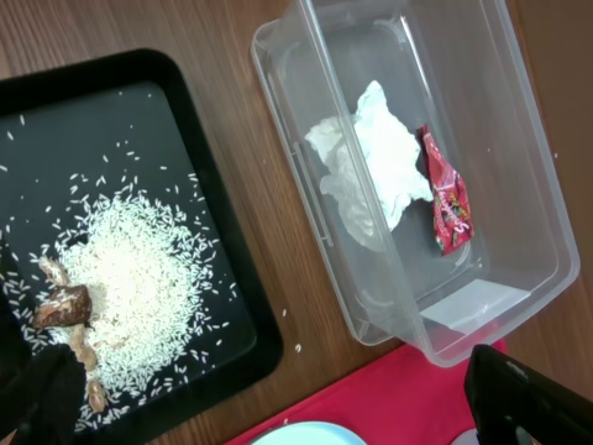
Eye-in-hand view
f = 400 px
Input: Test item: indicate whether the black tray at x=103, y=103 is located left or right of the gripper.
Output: Left.
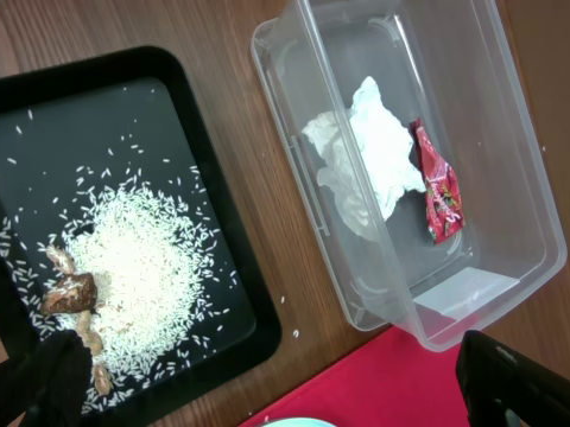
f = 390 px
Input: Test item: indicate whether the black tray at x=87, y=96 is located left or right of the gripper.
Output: Left.
